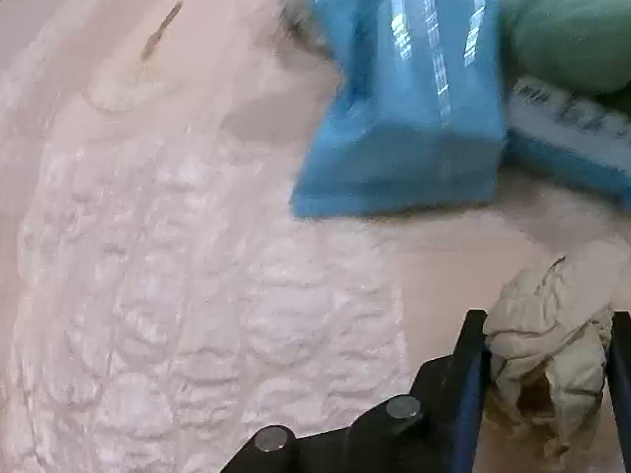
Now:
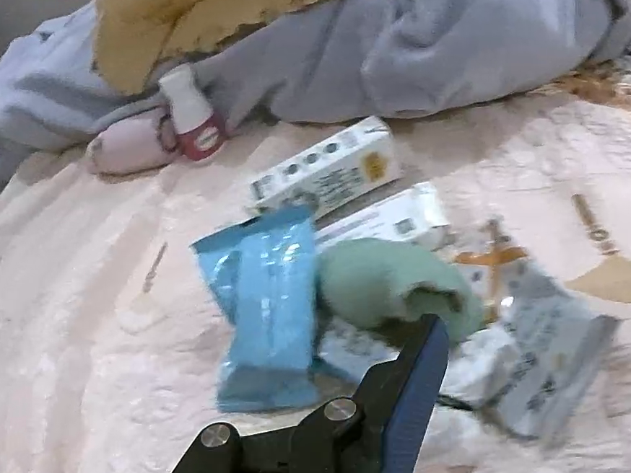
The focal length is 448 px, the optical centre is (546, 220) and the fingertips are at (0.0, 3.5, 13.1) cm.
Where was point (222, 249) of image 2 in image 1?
out of view
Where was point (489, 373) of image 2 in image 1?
out of view
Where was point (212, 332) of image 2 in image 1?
[269, 104]
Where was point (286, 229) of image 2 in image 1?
out of view
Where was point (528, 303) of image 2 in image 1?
out of view
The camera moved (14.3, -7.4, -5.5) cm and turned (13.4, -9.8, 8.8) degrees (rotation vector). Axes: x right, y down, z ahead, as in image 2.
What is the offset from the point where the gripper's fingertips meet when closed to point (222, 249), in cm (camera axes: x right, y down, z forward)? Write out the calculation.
In image 1: out of view, so can't triangulate
Estimated depth ≈ 22.3 cm
Right of the camera ≈ -20.1 cm
Down from the camera ≈ 1.8 cm
Offset = (right, down, depth) - fingertips = (-20.1, 1.8, 22.3) - (0.0, 3.5, 13.1) = (-20.1, -1.7, 9.2) cm
Between the fingers? no
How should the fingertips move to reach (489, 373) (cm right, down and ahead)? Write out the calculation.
In image 1: out of view, so can't triangulate
Estimated depth ≈ 20.0 cm
Right of the camera ≈ -2.7 cm
Down from the camera ≈ 7.2 cm
Offset = (right, down, depth) - fingertips = (-2.7, 7.2, 20.0) - (0.0, 3.5, 13.1) = (-2.7, 3.7, 6.9) cm
Between the fingers? no
